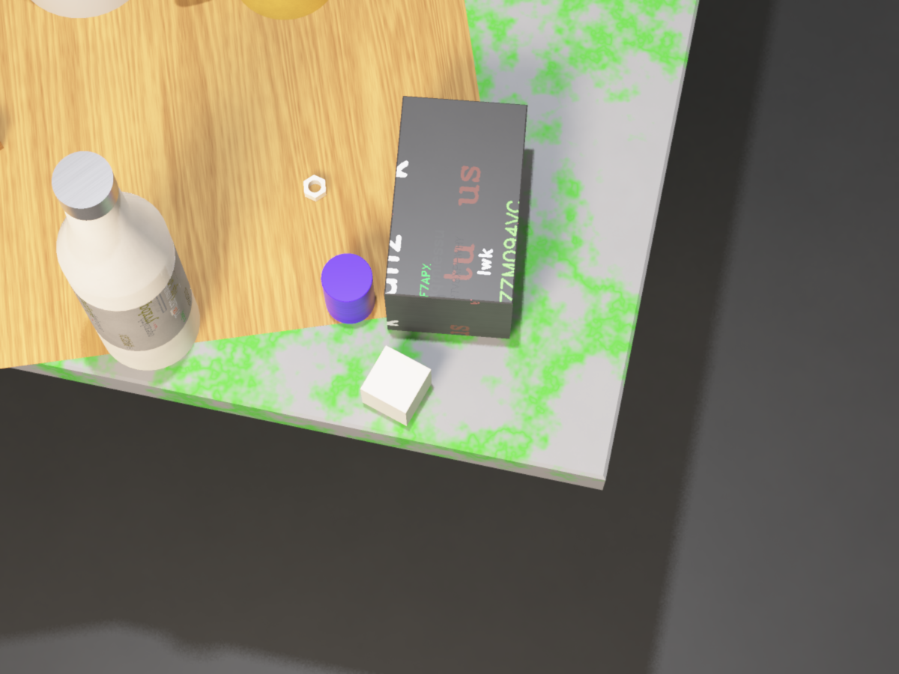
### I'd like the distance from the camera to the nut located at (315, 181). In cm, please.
123.5

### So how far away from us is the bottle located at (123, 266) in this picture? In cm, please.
105.5

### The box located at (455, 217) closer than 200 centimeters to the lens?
yes

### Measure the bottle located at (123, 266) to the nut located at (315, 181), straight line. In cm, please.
20.8

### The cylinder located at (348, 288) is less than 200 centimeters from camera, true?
yes

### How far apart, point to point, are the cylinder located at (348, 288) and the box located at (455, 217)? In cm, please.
7.5

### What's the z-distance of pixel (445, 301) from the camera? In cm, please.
115.0

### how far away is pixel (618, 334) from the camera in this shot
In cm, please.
121.1

